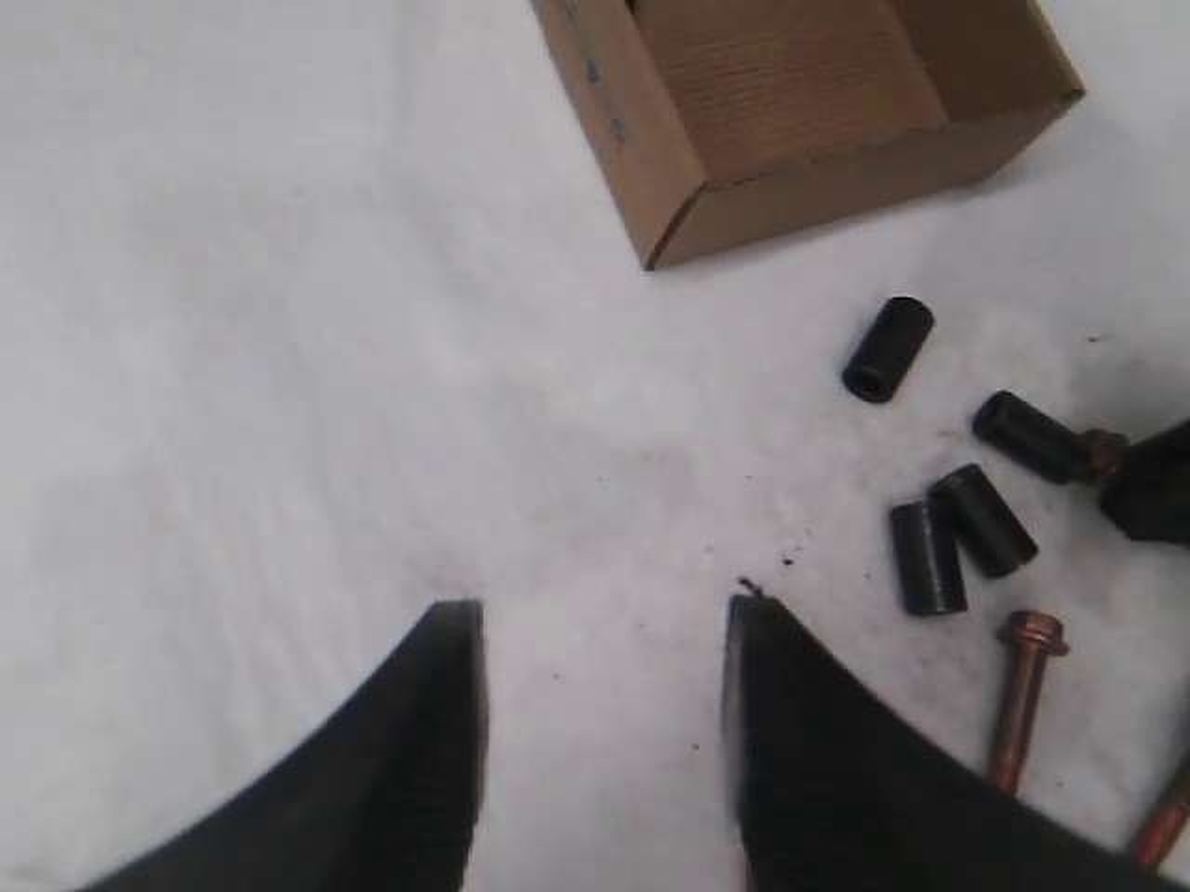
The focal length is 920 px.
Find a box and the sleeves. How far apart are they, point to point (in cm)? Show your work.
Box: at (679, 207), depth ≈ 27.0 cm
Sleeves: at (887, 346), depth ≈ 30.0 cm
Difference in the image plane ≈ 8.1 cm
Depth difference = 30.0 − 27.0 = 3.0 cm
Distance = √(difference in the image plane² + depth difference²) = √(8.1² + 3.0²) = 8.6 cm
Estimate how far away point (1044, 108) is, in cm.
30.3
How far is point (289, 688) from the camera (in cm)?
23.7
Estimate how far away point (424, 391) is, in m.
0.272
